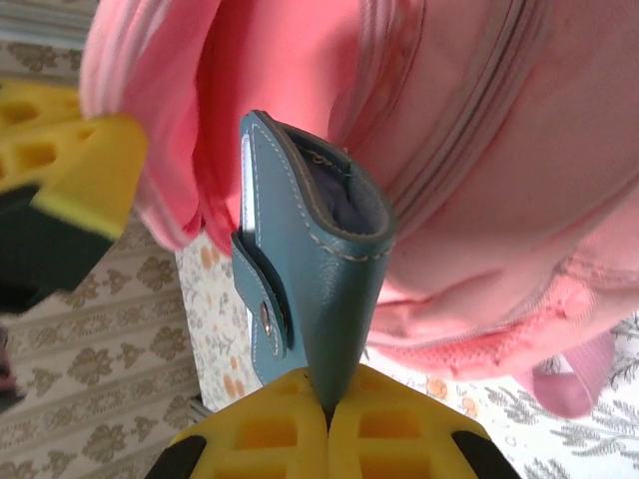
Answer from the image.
### The spot at pixel (300, 386) is how far from the camera?
[A] 2.2 inches
[B] 3.2 inches
[C] 4.5 inches
[B]

### Estimate the camera's range to the spot at pixel (266, 193).
[A] 8.5 inches
[B] 3.8 inches
[C] 5.7 inches
[B]

### distance camera the teal leather notebook at (315, 249)
[A] 1.4 inches
[B] 2.7 inches
[C] 0.7 inches
[B]

### Between the spot at pixel (363, 381) and the spot at pixel (147, 63), what's closest to the camera?
[A] the spot at pixel (147, 63)
[B] the spot at pixel (363, 381)
[B]

### Is the camera closer to the spot at pixel (67, 317) than to the spot at pixel (227, 283)?
[A] No
[B] Yes
[A]

### At what distance from the camera does the spot at pixel (262, 451) appear?
[A] 2.3 inches
[B] 11.5 inches
[C] 3.9 inches
[D] 6.7 inches
[A]

